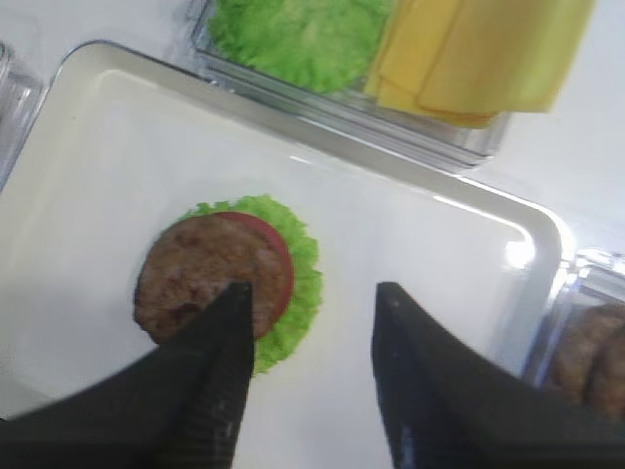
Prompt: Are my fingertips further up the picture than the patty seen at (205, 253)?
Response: no

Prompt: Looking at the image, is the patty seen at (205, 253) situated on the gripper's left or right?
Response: left

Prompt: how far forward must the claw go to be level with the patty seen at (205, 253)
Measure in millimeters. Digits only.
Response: 176

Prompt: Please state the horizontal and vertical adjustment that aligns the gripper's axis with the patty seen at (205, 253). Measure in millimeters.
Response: left 68, down 58

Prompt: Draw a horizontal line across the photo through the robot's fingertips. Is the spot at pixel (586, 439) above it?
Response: no

